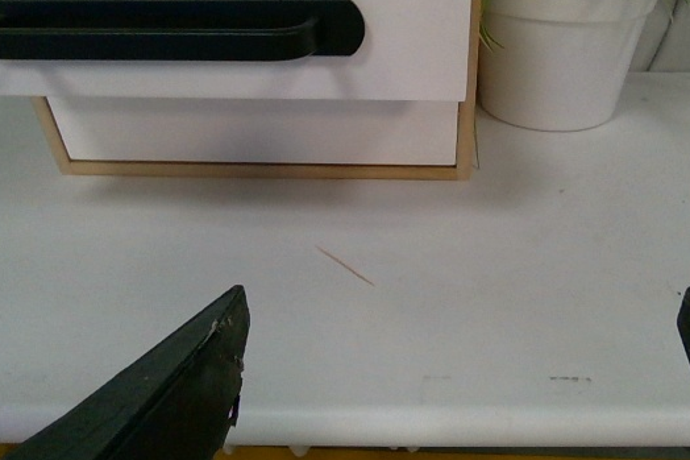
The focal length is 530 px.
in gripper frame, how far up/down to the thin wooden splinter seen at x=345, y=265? In gripper coordinates, the vertical correction needed to align with the thin wooden splinter seen at x=345, y=265 is 15.2 centimetres down.
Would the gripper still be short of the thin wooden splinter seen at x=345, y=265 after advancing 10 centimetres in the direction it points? Yes.
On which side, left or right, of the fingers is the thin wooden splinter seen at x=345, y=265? For the thin wooden splinter seen at x=345, y=265, it's left.
